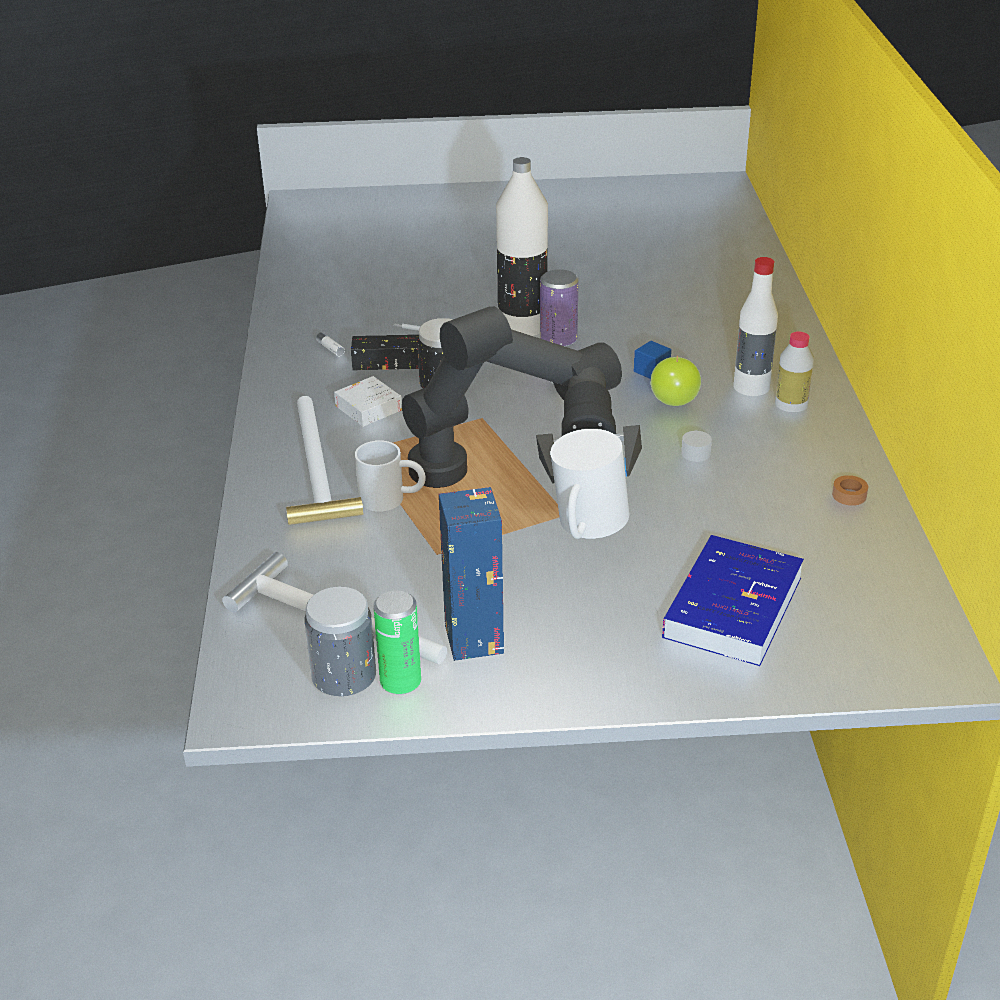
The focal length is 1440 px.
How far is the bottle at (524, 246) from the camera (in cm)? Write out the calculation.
True size ≈ 8.5 cm
Endpoints: (497, 246), (547, 246)
Size in the image = 547 - 497 = 50 px
Depth = focal length * true size / size in the image = 1440 * 8.5 / 50 = 244.8 cm
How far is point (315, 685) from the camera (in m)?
1.82
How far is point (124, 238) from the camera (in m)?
4.33
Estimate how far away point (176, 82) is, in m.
4.12
